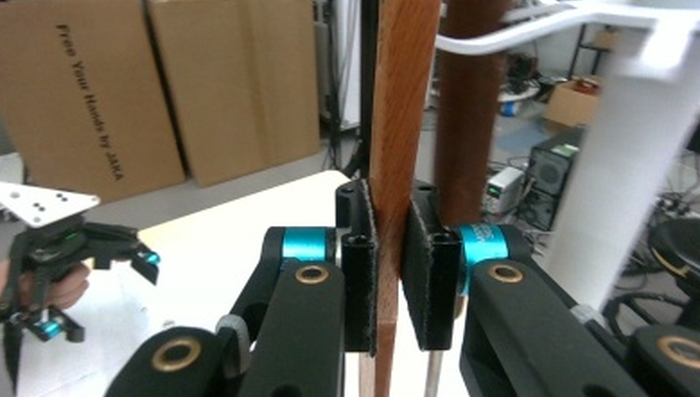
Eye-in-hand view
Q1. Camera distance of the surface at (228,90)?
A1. about 1.888 metres

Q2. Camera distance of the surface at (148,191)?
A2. about 1.997 metres

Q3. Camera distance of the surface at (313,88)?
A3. about 2.148 metres

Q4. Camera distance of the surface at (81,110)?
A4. about 1.666 metres

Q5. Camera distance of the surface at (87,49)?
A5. about 1.580 metres

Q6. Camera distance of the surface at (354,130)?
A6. about 2.426 metres

